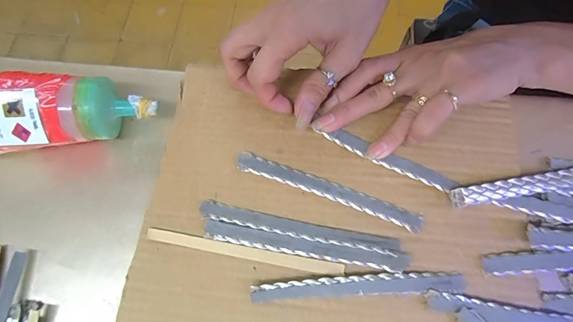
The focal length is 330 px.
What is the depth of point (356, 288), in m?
0.208
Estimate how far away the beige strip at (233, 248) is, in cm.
22.2
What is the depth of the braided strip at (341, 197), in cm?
23.5
